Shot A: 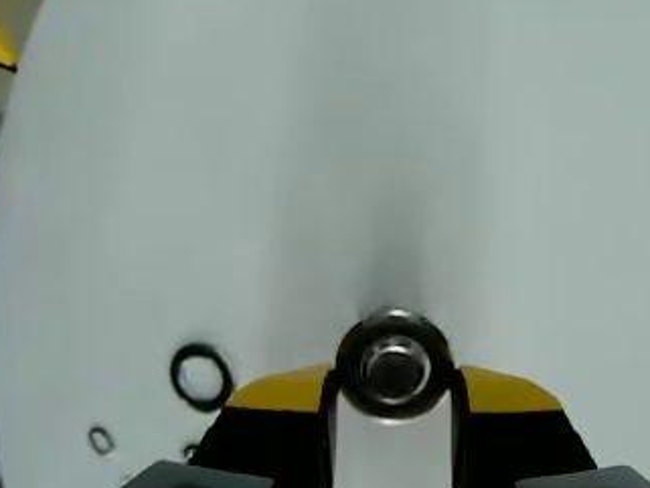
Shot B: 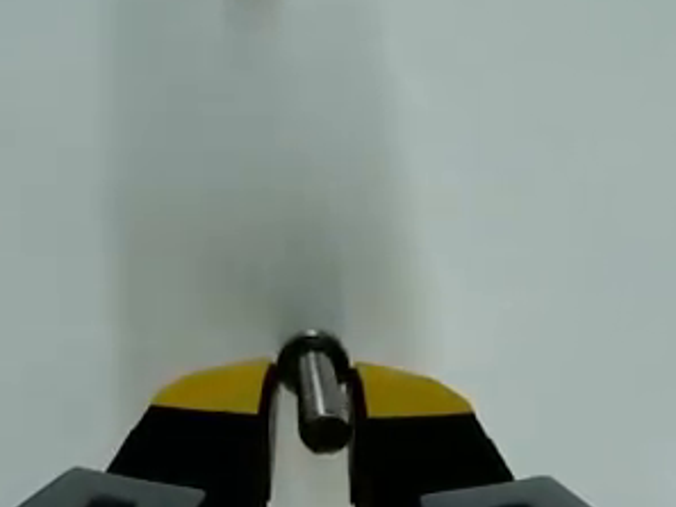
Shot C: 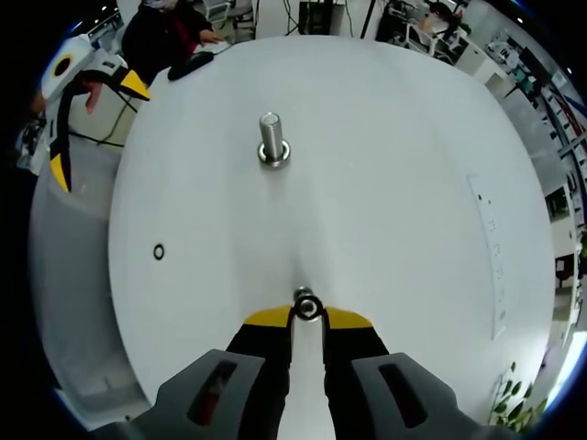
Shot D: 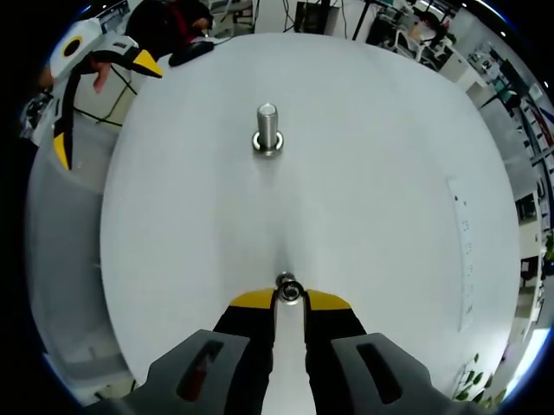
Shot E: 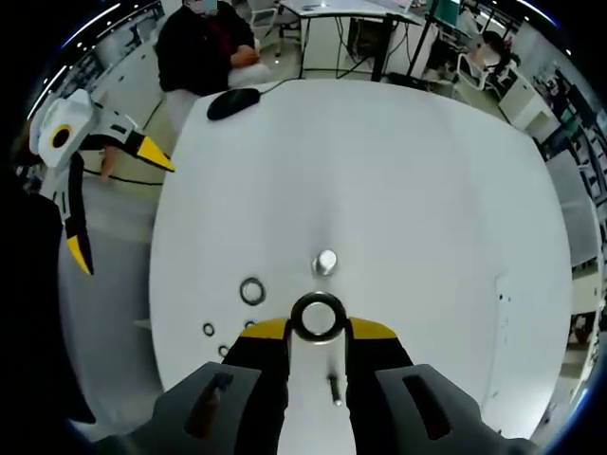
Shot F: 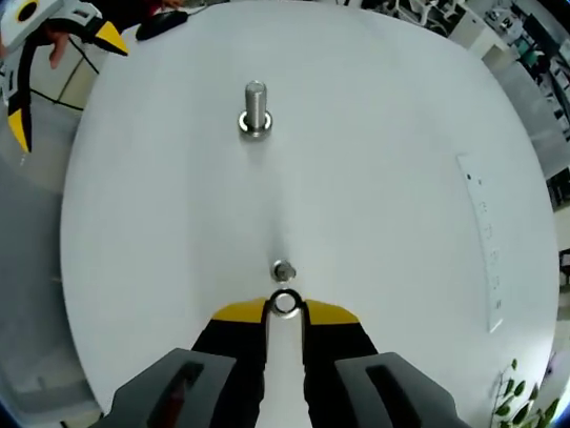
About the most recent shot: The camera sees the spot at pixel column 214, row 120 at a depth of 0.230 metres.
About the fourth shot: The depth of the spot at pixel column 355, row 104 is 0.239 metres.
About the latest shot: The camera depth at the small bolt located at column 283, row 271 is 0.197 metres.
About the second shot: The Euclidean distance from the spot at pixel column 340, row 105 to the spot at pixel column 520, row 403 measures 0.113 metres.
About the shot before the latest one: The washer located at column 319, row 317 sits 0.224 metres from the camera.
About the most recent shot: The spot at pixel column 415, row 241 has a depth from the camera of 0.221 metres.
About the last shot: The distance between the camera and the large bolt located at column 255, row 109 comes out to 0.186 metres.
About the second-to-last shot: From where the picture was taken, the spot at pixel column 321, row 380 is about 0.200 metres away.
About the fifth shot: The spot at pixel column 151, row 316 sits 0.220 metres from the camera.
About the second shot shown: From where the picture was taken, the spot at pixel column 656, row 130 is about 0.153 metres away.
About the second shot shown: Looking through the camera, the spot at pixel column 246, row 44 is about 0.138 metres away.
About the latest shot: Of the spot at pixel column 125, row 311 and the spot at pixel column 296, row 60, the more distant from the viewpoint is the spot at pixel column 296, row 60.
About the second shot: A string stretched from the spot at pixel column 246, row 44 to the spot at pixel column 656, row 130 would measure 0.155 metres.
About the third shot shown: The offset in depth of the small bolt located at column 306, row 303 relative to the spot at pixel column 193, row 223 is -0.069 metres.
